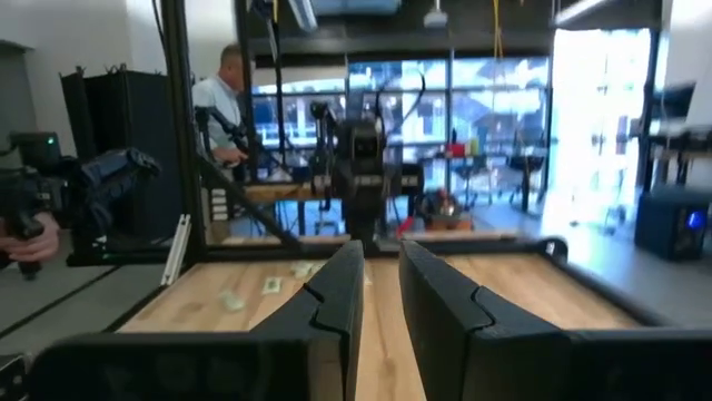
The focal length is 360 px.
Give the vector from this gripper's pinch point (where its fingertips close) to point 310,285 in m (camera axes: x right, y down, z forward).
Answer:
(-0.019, 0.000, -0.032)

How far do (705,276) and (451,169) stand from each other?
239.5 cm

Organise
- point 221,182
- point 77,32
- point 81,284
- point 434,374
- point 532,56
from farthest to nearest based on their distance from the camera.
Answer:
1. point 532,56
2. point 77,32
3. point 81,284
4. point 221,182
5. point 434,374

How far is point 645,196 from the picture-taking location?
9.843 feet

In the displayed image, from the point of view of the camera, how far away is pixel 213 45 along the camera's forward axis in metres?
3.490

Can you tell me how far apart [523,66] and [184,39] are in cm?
430.6

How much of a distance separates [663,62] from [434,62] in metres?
2.365

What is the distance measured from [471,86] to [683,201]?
2267 millimetres

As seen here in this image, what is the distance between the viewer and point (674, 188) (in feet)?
9.712

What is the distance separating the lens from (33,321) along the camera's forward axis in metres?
2.006

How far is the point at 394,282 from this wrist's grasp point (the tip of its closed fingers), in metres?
0.558

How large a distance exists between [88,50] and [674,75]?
552.3 cm

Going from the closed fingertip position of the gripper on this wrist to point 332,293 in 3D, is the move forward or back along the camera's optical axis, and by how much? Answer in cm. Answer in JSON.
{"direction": "back", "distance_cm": 3.7}

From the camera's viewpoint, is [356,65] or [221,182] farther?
[356,65]

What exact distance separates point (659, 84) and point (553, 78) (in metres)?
0.996

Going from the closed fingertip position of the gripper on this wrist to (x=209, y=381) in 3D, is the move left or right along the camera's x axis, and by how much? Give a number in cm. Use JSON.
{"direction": "left", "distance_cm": 2.5}

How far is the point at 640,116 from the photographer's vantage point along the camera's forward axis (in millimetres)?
4033

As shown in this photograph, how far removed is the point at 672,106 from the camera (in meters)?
3.357

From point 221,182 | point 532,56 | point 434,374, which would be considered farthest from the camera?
point 532,56

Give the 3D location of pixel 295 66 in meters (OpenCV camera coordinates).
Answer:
(-0.658, -1.527, 4.156)

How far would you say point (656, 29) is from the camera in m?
3.931

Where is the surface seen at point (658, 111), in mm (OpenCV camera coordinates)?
(2906, -831, 3414)

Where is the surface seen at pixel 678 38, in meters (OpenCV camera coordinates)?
(3.255, -1.608, 3.597)

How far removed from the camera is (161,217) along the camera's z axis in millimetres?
2711

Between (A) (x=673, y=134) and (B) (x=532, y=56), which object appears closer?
(A) (x=673, y=134)

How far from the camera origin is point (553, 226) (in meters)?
3.602

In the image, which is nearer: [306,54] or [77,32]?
[77,32]
